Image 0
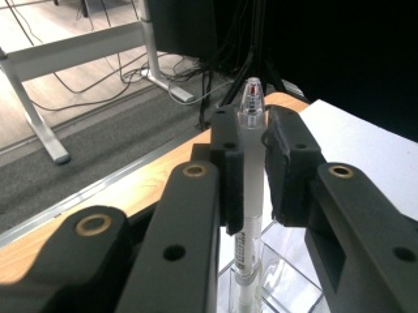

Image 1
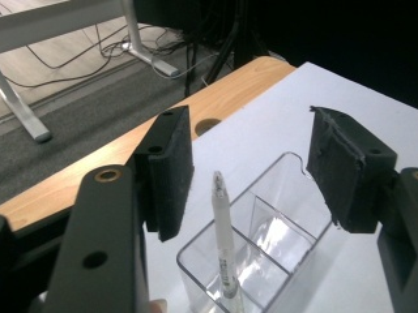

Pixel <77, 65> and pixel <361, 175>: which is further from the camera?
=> pixel <77, 65>
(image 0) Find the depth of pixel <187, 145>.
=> around 48.8 cm
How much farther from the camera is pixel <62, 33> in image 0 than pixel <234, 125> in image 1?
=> 189.1 cm
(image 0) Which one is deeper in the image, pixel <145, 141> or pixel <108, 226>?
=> pixel <145, 141>
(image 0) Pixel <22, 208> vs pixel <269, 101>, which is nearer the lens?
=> pixel <269, 101>
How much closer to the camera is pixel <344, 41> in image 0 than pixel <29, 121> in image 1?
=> 28.6 cm
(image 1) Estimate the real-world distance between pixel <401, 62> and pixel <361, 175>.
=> around 110.4 cm
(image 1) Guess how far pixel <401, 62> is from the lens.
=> around 92.6 cm
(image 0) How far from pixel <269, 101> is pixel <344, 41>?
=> around 69.3 cm
